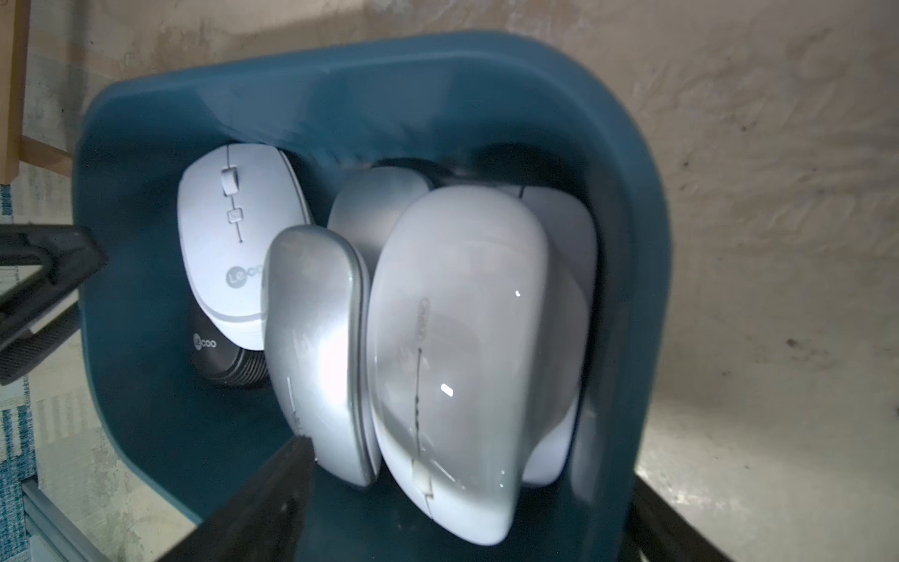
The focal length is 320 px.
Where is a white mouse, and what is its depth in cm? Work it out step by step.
Location: (241, 200)
Edges: (203, 311), (267, 145)
Size in the image = sqrt((267 - 203)^2 + (311 - 145)^2) = 178 px
True size ≈ 8.6 cm
Distance from the camera = focal length * true size / size in the image = 320 * 8.6 / 178 = 15.5 cm
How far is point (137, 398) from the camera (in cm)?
18.5
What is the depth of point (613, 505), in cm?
6.4
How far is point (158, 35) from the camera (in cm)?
23.7
